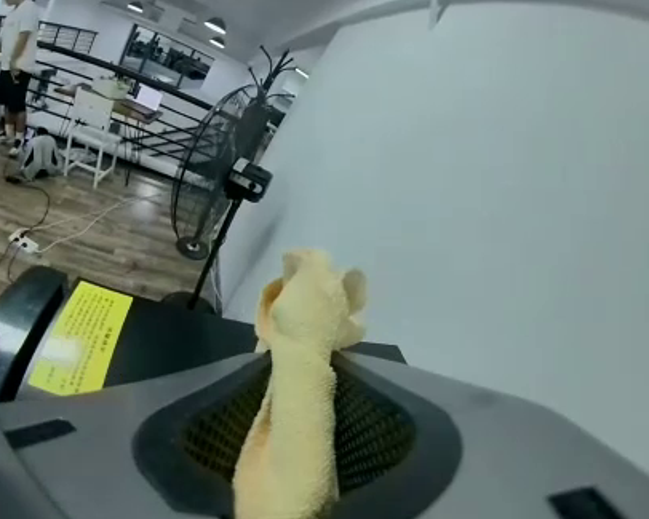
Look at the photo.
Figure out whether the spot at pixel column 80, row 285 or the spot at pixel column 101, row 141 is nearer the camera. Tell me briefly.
The spot at pixel column 80, row 285, I think.

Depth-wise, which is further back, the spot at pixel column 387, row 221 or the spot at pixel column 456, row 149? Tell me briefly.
Looks like the spot at pixel column 387, row 221.

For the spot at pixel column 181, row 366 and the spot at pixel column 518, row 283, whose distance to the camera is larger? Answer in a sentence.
It would be the spot at pixel column 518, row 283.

